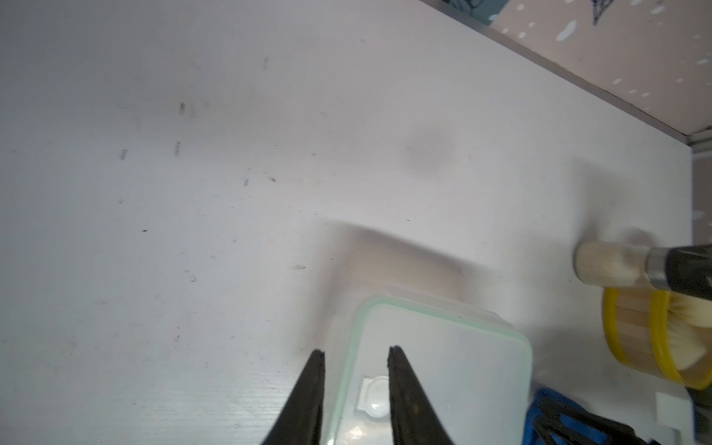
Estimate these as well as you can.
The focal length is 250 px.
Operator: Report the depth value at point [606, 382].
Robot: 15in
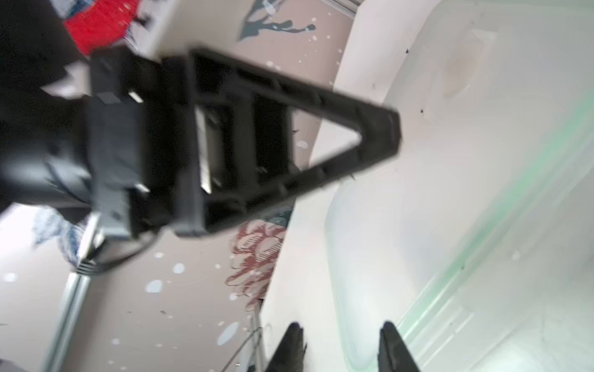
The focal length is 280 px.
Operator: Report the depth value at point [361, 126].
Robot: 4in
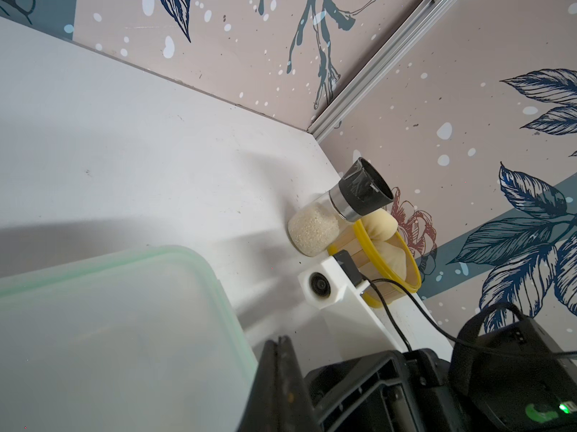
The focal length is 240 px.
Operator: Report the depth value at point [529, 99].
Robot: 20in
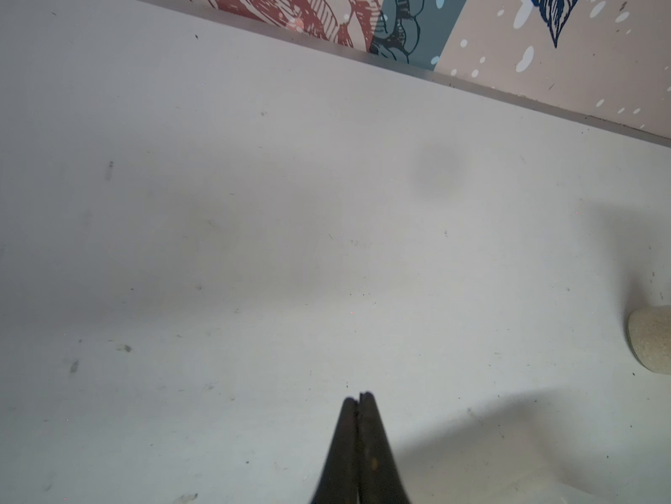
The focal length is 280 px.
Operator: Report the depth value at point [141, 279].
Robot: 8in
